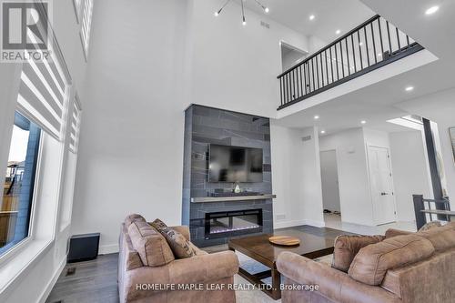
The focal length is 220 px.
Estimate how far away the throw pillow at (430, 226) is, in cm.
211.1
